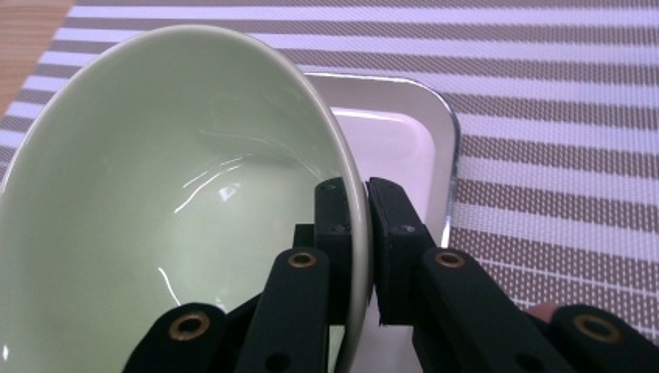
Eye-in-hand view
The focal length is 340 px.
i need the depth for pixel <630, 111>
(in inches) 6 inches
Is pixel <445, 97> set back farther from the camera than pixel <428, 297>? yep
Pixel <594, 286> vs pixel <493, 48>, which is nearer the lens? pixel <594, 286>
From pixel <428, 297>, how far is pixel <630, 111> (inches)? 6 inches
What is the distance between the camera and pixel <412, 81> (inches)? 6 inches
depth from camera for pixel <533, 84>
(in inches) 6 inches
